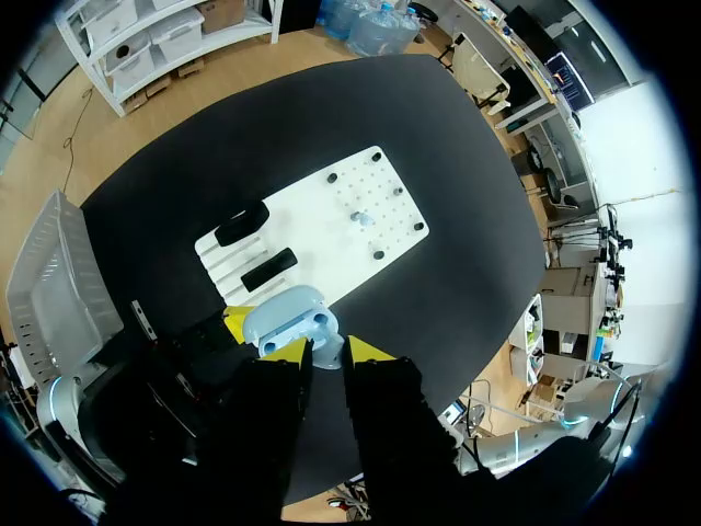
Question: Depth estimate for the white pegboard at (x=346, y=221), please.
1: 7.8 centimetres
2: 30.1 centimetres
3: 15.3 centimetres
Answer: 2

